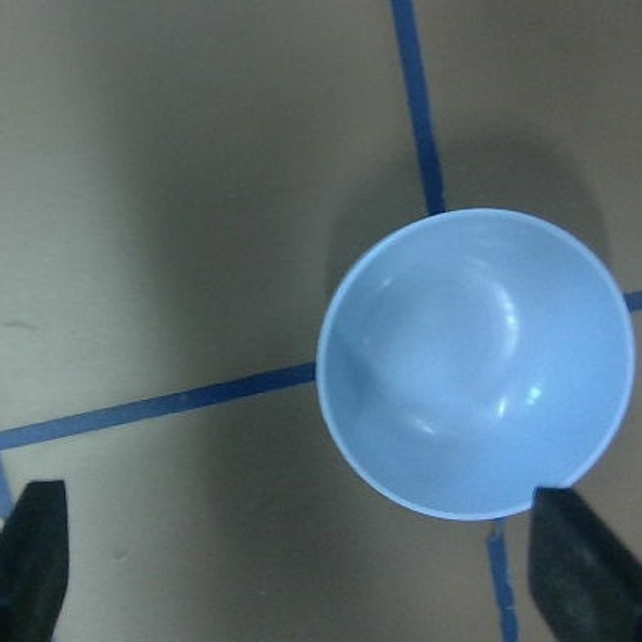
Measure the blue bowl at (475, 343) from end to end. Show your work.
Real size ≈ 13.2 cm
Endpoints: (318, 365), (634, 365)
Size in the image = 634 - 318 = 316 px
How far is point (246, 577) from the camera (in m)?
0.396
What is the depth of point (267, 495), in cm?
38.8
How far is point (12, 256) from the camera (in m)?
0.363
